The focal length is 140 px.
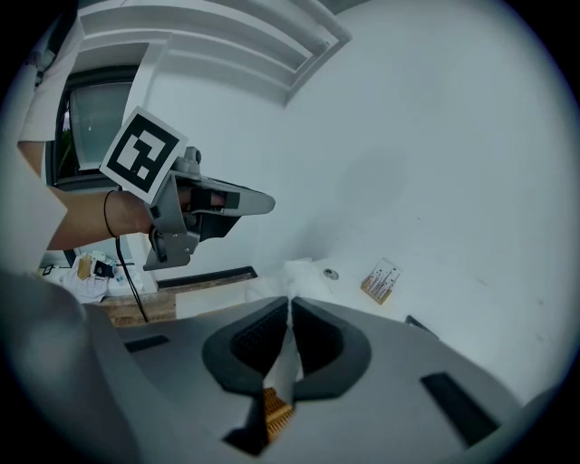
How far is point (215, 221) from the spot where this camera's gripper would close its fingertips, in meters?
0.139

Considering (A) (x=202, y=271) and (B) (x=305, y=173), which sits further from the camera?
(A) (x=202, y=271)

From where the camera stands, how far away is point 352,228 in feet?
1.684

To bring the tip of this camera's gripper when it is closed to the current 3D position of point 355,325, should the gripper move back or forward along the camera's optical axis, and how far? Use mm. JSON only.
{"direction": "back", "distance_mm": 47}

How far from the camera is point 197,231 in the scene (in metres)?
0.143

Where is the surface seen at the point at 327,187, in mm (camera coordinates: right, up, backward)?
(167, 194, -597)

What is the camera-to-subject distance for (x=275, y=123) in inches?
32.10

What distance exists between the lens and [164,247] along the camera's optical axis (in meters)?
0.113

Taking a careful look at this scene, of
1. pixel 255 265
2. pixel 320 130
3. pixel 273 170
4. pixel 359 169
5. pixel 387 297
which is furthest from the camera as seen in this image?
pixel 255 265

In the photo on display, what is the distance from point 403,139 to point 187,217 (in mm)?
602

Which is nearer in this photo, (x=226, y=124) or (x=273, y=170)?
(x=226, y=124)

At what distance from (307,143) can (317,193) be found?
11.67 inches

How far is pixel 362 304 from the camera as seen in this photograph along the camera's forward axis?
1.288ft

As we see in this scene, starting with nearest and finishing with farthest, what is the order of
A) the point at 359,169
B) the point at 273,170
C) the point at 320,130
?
the point at 359,169 < the point at 320,130 < the point at 273,170

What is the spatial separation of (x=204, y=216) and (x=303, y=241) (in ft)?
1.988

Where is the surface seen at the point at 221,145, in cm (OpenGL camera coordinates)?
(-41.8, 50.8, -69.4)

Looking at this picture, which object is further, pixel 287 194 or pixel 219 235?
pixel 287 194

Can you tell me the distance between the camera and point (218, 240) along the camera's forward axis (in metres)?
0.919

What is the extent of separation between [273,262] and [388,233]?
0.773 meters

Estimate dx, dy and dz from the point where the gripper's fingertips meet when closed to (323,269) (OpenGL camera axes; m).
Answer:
(0.135, -0.106, -0.416)

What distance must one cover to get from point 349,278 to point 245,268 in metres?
0.976

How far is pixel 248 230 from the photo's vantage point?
3.332 feet

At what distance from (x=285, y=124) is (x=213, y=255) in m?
1.085

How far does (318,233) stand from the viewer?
25.66 inches

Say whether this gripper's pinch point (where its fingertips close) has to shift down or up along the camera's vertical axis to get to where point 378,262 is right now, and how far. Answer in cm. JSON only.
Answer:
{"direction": "down", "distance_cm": 6.5}

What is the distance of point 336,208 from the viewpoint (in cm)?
56.8

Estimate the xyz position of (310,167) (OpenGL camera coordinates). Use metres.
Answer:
(0.101, 0.324, -0.667)
